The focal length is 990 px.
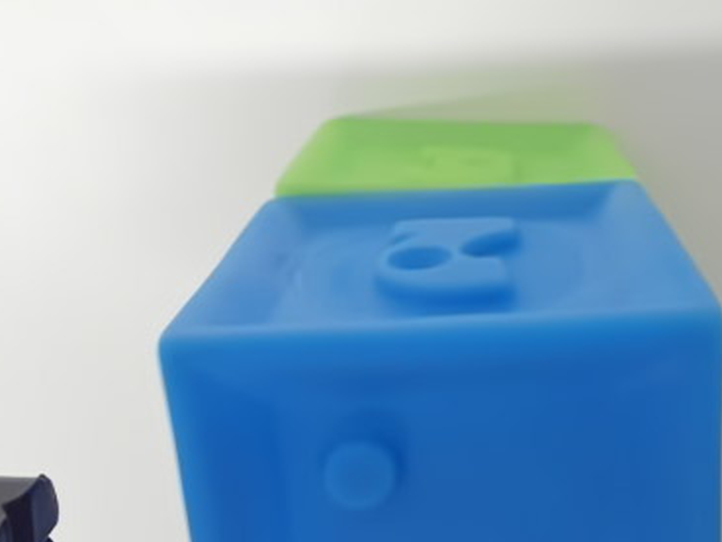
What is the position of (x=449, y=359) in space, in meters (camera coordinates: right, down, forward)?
(0.008, 0.008, 0.094)

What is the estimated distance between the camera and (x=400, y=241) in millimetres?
118

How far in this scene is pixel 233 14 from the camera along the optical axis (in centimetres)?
18.6

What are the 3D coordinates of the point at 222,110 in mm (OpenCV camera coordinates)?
(-26, -31, 192)

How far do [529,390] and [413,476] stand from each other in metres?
0.015

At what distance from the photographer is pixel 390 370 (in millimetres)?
94

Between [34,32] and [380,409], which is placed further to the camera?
[34,32]

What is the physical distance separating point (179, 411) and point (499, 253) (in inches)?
1.61

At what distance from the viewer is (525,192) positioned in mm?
137

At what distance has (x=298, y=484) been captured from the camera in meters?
0.099

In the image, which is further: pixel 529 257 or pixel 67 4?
pixel 67 4

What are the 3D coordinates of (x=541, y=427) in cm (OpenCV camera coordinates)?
(1.7, 1.5, 9.5)

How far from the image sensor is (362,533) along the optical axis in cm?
10.0

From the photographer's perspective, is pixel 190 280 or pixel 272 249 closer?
pixel 272 249

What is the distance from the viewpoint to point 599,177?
157mm

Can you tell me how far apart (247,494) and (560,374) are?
32 millimetres

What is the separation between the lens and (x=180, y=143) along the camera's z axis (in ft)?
0.639

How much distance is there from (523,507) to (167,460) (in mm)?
133

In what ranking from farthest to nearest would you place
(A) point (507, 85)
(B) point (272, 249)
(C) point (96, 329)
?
(C) point (96, 329) > (A) point (507, 85) > (B) point (272, 249)

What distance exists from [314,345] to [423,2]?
4.12 inches

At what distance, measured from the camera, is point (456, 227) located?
122mm

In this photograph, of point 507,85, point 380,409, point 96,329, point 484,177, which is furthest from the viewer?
point 96,329

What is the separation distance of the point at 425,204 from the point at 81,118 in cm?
8.9
